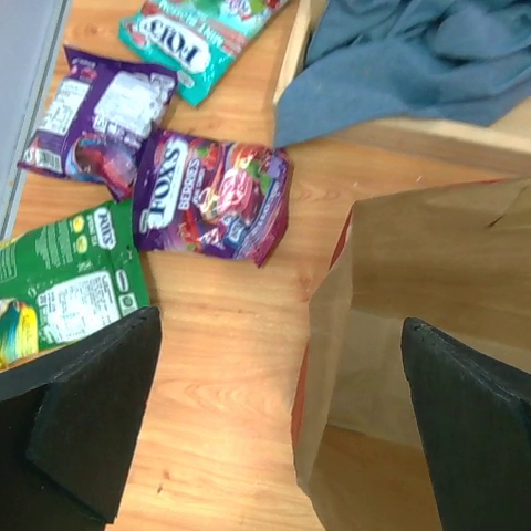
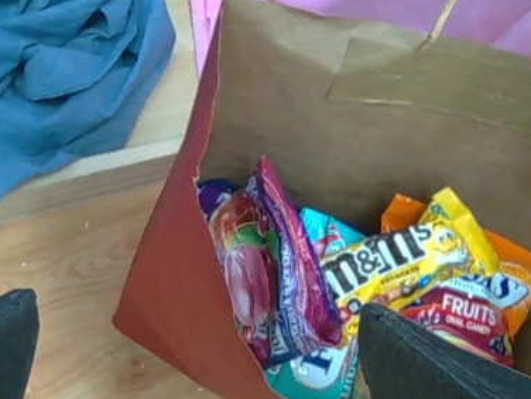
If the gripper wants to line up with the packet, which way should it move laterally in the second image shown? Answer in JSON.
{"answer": "right"}
